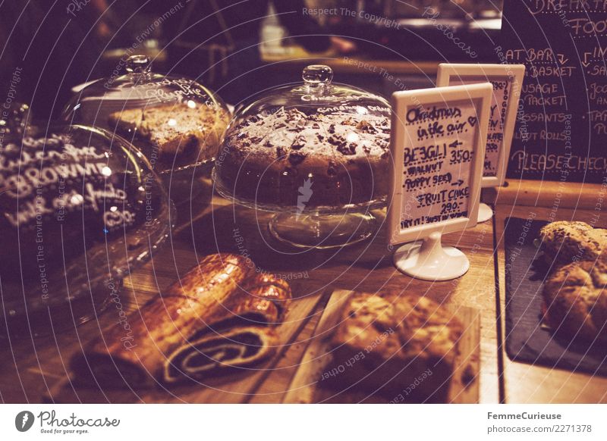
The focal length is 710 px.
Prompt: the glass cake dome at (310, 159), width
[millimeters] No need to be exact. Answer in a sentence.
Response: The glass cake dome at (310, 159) has a width of 242 mm.

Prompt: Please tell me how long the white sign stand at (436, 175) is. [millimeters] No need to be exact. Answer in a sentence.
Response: In the real world, the longest dimension of the white sign stand at (436, 175) is about 243 mm.

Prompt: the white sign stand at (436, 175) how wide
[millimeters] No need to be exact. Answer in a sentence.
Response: Measured across, the white sign stand at (436, 175) comes to 112 mm.

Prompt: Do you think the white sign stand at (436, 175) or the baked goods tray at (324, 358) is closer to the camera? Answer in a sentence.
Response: Between the white sign stand at (436, 175) and the baked goods tray at (324, 358), the one that comes first in depth is the baked goods tray.

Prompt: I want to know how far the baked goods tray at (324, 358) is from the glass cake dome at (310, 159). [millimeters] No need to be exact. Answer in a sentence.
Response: In the real scene, the baked goods tray at (324, 358) and the glass cake dome at (310, 159) are separated by 286 mm, point to point.

